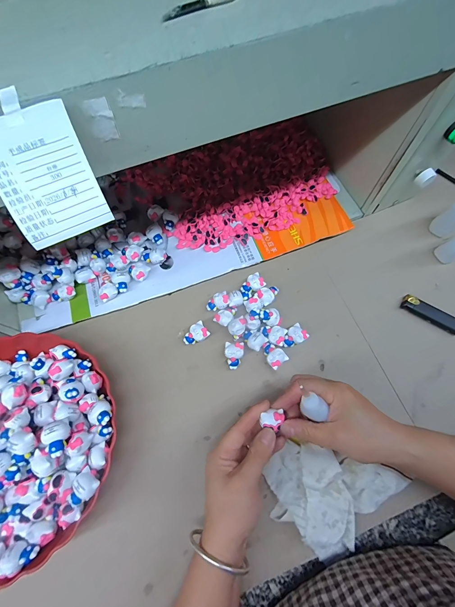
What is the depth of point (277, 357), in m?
0.363
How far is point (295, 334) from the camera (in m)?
0.370
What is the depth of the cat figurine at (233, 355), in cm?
36.8
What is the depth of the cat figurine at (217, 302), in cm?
39.9
